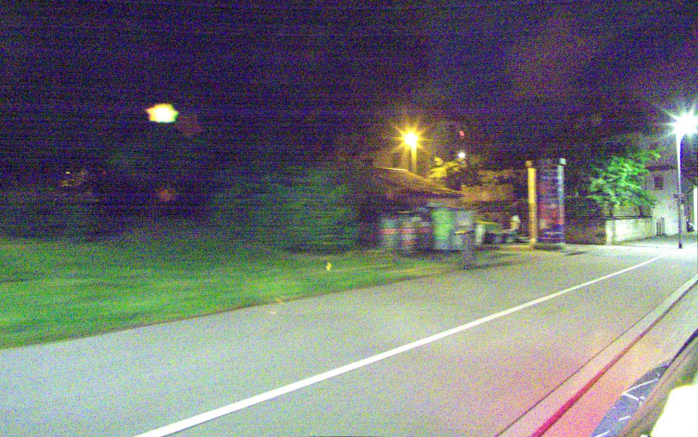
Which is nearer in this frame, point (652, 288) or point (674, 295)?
point (674, 295)

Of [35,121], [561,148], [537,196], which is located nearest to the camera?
[35,121]

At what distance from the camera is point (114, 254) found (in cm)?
1030

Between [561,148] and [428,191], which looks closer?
[428,191]

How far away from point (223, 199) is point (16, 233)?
6.08 meters

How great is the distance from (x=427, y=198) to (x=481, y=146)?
1306cm

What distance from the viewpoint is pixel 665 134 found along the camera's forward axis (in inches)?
1244

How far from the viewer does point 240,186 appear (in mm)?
12494

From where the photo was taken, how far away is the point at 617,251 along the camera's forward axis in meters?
15.5

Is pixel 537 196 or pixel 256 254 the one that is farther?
pixel 537 196

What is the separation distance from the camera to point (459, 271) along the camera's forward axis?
976cm

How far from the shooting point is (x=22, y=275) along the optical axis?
25.1 feet

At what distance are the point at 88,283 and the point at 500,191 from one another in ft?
79.9

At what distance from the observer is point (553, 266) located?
11.0 metres

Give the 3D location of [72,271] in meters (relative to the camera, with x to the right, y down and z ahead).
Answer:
(-6.41, 1.29, 8.51)

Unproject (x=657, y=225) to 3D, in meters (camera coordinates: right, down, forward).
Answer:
(23.75, 0.85, 27.37)

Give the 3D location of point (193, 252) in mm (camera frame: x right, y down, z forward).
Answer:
(-4600, 1109, 11026)

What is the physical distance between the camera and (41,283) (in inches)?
268

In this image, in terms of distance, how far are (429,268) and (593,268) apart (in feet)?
16.4

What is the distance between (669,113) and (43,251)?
4412cm

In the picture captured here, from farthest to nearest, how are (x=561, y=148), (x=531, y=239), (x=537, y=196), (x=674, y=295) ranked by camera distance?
(x=561, y=148), (x=531, y=239), (x=537, y=196), (x=674, y=295)

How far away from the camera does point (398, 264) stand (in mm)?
11052

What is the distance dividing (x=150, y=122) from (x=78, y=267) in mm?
5860
